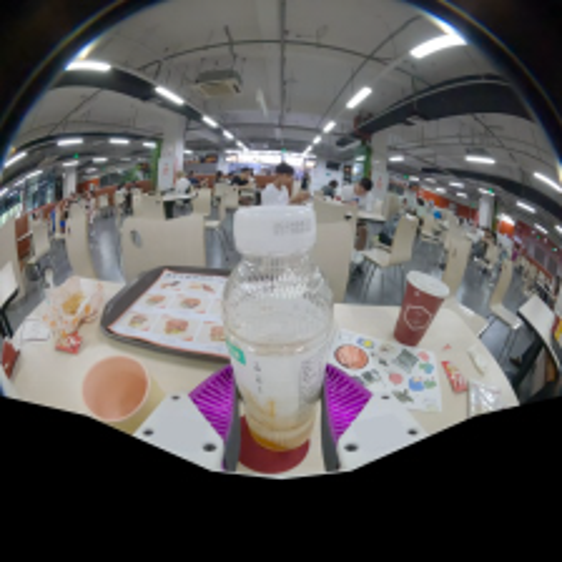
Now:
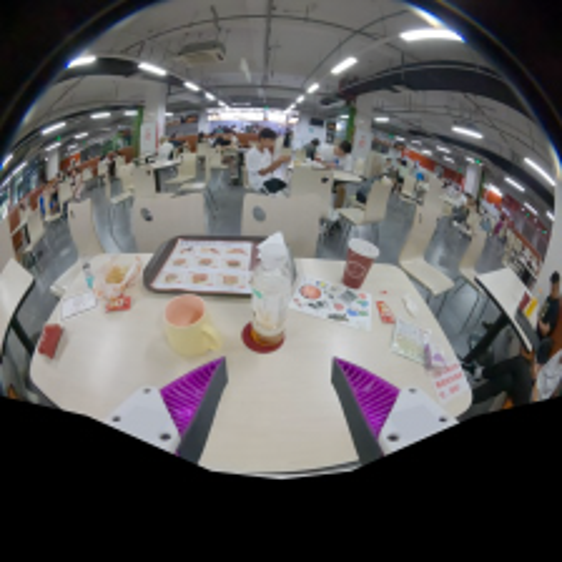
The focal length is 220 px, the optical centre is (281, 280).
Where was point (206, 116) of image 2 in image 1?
[225, 157]
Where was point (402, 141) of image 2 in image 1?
[416, 181]
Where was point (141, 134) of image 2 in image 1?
[159, 168]
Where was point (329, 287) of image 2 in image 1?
[378, 347]
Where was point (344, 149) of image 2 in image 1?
[365, 186]
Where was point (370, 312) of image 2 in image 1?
[437, 380]
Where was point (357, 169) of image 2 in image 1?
[376, 211]
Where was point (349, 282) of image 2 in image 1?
[405, 336]
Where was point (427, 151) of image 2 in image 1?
[441, 189]
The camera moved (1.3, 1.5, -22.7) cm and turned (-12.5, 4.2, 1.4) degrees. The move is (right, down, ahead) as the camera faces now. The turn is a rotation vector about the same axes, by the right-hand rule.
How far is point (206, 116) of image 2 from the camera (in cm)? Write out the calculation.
In image 1: (225, 157)
Lens distortion: too large to triangulate
Depth by eye ~ 547.2 cm
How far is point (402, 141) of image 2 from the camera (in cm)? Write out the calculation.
In image 1: (416, 181)
Lens distortion: too large to triangulate
Depth by eye ~ 545.5 cm
